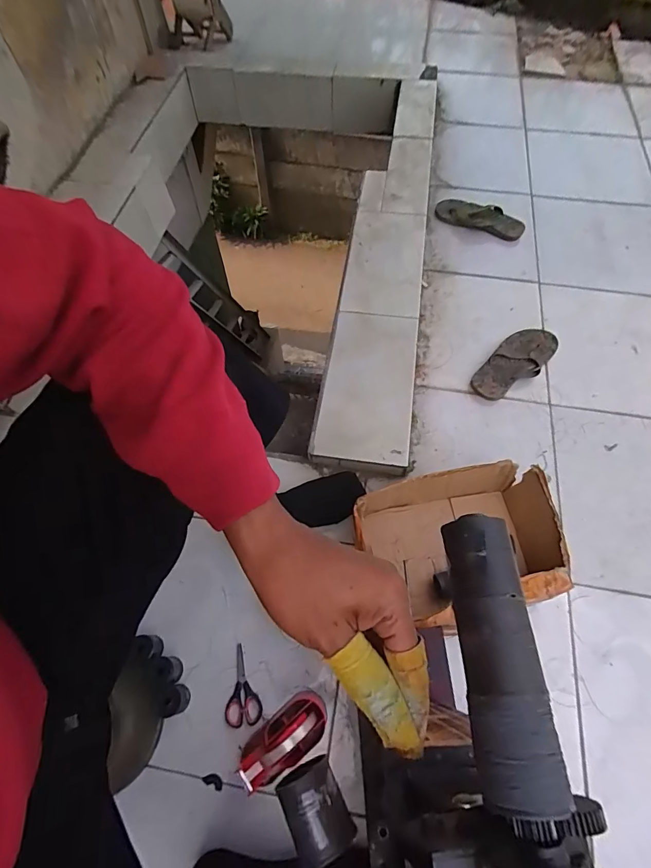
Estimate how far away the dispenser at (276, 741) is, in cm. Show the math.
Edge pixels: (323, 700), (242, 782)
Actual size across the line of sight ≈ 17.7 cm
Size in the image = sqrt((323 - 242)^2 + (782 - 700)^2) = 115 px
Focal length ≈ 410 px
Depth = focal length * actual size / size in the image = 410 * 17.7 / 115 = 63.1 cm
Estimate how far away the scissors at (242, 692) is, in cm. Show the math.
Edge pixels: (241, 644), (227, 724)
Actual size across the line of sight ≈ 14.1 cm
Size in the image = sqrt((241 - 227)^2 + (724 - 644)^2) = 81 px
Depth = focal length * actual size / size in the image = 410 * 14.1 / 81 = 71.4 cm
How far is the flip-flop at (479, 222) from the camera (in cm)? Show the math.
Edge pixels: (435, 204), (524, 231)
Actual size across the line of sight ≈ 27.5 cm
Size in the image = sqrt((524 - 435)^2 + (231 - 204)^2) = 93 px
Depth = focal length * actual size / size in the image = 410 * 27.5 / 93 = 121.2 cm
